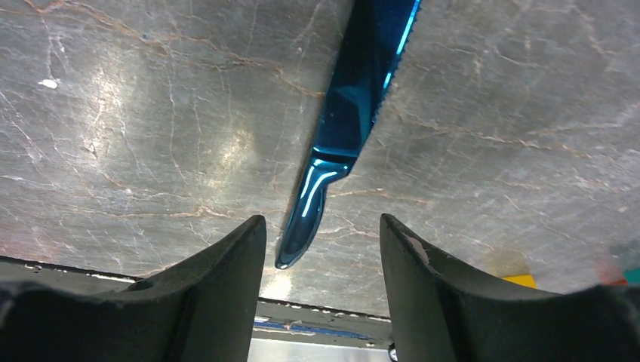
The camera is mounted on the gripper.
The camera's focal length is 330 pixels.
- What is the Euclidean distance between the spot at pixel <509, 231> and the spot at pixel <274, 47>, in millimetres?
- 176 millimetres
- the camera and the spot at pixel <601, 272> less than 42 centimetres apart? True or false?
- True
